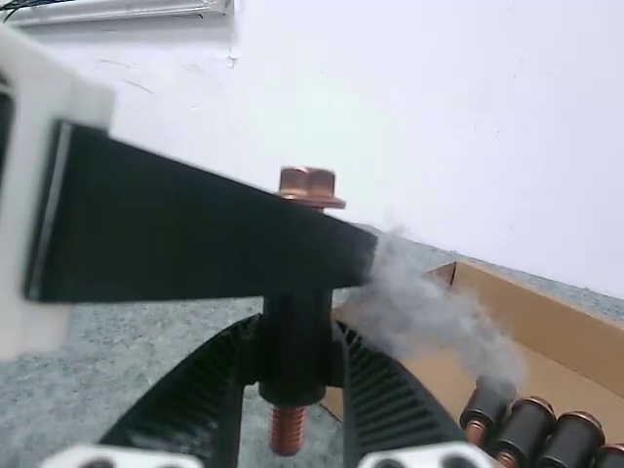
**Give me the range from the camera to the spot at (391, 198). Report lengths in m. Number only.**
0.540

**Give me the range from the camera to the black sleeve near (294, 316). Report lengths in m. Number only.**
0.114

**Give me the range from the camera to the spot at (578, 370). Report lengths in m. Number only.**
0.290

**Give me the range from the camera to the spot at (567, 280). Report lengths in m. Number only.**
0.444

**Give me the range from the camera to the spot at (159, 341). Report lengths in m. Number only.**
0.283

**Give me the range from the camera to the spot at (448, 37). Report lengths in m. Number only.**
0.453

